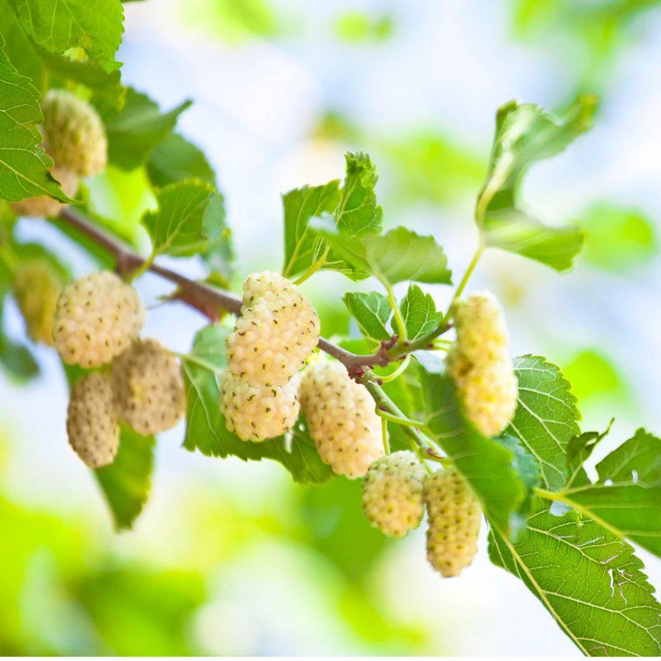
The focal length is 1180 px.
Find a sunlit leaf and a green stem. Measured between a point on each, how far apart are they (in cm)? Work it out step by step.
Sunlit leaf: pixel (509, 172), depth ~ 19.2 cm
Green stem: pixel (464, 281), depth ~ 20.3 cm
Offset in the image plane ~ 1.9 cm
Depth offset = 20.3 - 19.2 = 1.1 cm
Straight-line distance = sqrt(offset in the image plane**2 + depth offset**2) = sqrt(1.9**2 + 1.1**2) = 2.2 cm
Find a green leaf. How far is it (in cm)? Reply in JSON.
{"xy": [469, 445], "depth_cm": 19.6}
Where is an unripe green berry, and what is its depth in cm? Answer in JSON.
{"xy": [451, 522], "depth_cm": 21.3}
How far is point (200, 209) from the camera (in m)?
0.265
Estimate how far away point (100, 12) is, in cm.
22.5
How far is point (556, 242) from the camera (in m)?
0.199
